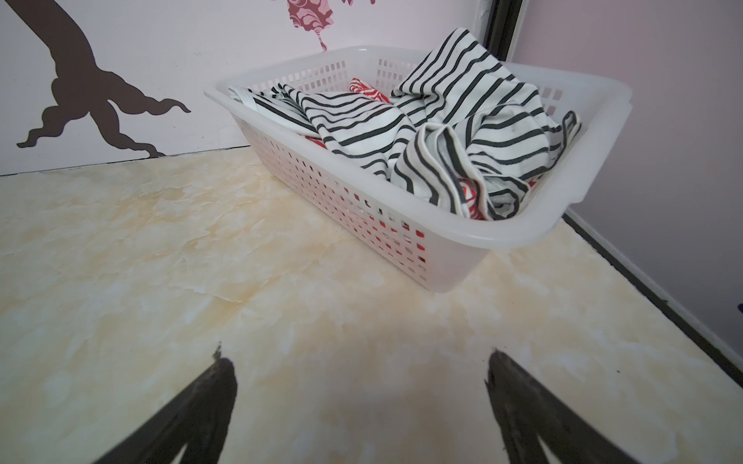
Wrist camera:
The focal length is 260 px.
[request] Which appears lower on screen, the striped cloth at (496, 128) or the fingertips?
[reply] the fingertips
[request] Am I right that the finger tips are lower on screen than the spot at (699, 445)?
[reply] no
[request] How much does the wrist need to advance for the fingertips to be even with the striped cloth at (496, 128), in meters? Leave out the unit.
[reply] 0.184
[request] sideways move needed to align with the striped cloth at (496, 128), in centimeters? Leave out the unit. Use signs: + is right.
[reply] 12.6
